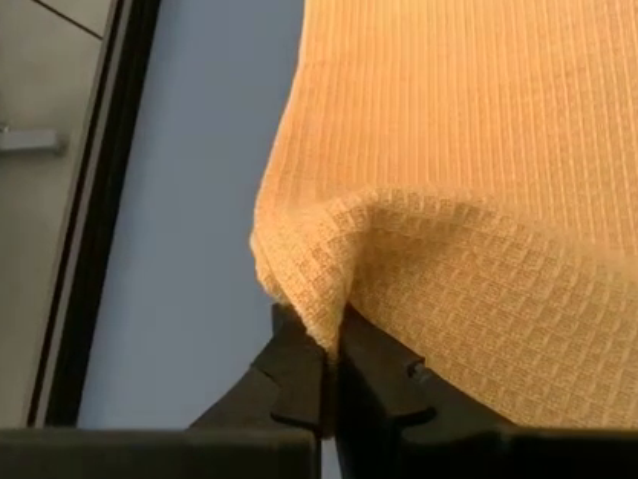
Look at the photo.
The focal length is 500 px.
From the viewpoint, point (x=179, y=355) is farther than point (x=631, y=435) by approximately 18.0 cm.
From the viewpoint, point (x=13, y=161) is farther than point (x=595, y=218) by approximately 161.2 cm.
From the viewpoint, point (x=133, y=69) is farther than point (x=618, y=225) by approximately 12.7 cm.
